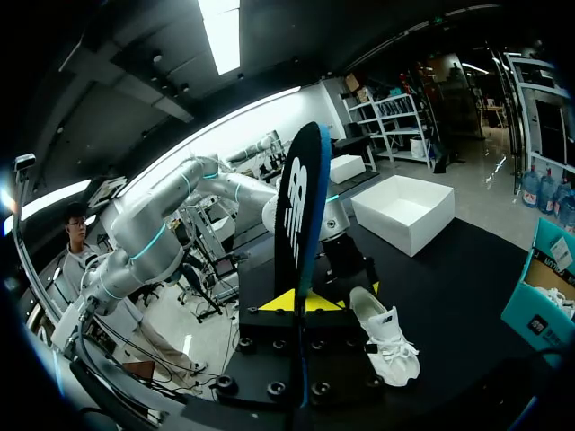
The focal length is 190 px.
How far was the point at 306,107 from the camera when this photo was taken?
4.290 m

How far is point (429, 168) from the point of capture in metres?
2.807

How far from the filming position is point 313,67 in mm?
3866

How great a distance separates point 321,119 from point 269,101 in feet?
4.687

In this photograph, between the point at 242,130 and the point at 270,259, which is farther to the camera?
the point at 242,130

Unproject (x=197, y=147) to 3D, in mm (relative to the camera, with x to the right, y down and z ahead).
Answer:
(-2611, -1842, 3974)

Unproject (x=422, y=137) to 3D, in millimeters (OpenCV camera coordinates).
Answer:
(2159, -1479, 2612)

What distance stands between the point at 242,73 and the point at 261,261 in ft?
14.809

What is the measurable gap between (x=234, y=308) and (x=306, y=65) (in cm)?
558.1

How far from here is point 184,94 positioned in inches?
110.64

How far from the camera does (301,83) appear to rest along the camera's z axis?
4.004 meters

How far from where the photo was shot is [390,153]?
3760 mm

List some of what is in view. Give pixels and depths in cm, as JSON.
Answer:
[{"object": "white box", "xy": [404, 211], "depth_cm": 81.1}]

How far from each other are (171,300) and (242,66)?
490.7cm

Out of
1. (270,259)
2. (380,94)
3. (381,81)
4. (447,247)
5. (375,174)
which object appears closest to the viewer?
(447,247)

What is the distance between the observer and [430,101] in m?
2.215

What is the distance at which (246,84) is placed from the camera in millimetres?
3696

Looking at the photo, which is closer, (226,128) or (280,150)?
(280,150)
